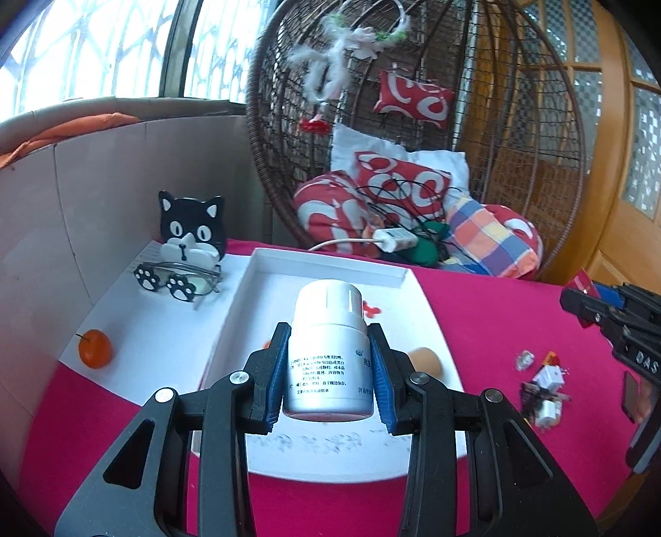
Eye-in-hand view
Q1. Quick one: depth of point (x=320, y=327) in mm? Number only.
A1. 95

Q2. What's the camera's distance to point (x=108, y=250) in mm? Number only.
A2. 270

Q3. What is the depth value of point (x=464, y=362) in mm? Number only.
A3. 301

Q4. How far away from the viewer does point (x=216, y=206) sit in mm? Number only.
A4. 316

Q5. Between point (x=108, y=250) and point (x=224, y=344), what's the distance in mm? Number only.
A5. 241

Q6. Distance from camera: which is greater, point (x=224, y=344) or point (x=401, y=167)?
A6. point (x=401, y=167)

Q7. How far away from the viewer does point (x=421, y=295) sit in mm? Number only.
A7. 348

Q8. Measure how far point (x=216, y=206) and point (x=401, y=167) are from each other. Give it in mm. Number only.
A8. 714

